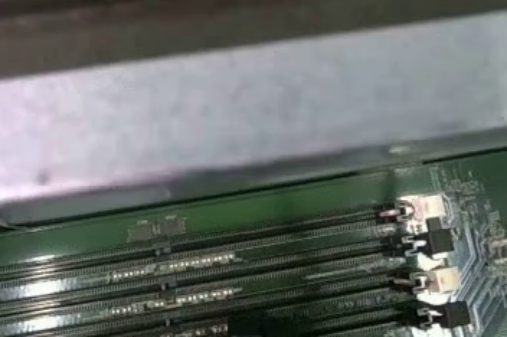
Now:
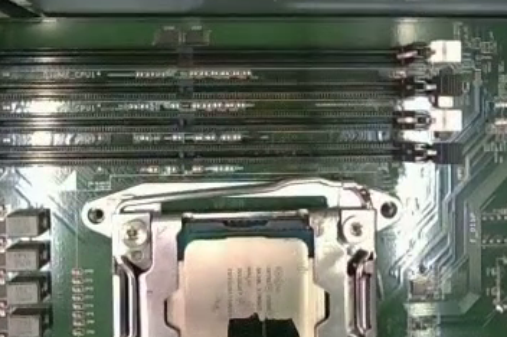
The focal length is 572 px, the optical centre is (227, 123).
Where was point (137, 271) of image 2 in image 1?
out of view
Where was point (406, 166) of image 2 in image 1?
[413, 330]
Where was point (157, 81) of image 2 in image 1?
[137, 280]
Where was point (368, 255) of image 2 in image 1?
out of view
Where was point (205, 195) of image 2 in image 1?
out of view
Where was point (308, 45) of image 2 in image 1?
[288, 217]
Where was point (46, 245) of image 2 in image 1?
out of view
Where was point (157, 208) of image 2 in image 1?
out of view
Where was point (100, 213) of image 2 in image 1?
out of view
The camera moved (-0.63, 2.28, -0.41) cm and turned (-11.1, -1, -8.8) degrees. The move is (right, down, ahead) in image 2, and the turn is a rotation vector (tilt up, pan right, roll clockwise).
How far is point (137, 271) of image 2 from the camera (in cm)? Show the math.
Match in image 1: out of view, so can't triangulate
Estimated depth ≈ 17.9 cm
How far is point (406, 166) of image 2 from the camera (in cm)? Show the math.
Match in image 1: (413, 330)
Lens distortion: small
With the camera's turn undone = (413, 330) rotated by (11.1, 1, 8.8) degrees = (390, 238)
Shift in y = 238 - 166 = 72 px
Pixels from centre = 238 - 123 = 115 px
Depth = (focal length * move down - pixels from centre * move ahead) / shift = (572 * 2.28 - 115 * (-0.41)) / 72 = (1304.16 - (-47.15)) / 72 = 1351.31 / 72 = 18.8 cm
